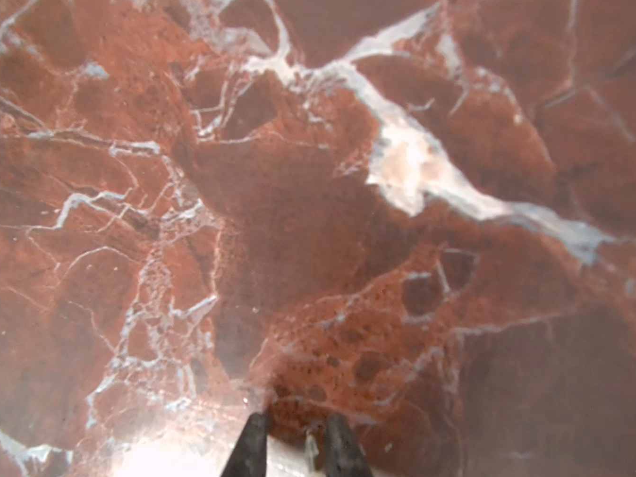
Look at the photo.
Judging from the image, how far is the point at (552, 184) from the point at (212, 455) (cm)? 12.6 cm
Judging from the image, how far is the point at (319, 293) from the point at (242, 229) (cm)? 3.0 cm
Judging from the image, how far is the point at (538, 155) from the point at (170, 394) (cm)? 12.9 cm
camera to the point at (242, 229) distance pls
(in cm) 9.9 cm
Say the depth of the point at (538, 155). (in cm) 9.2 cm
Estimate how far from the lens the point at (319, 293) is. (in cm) 9.7 cm
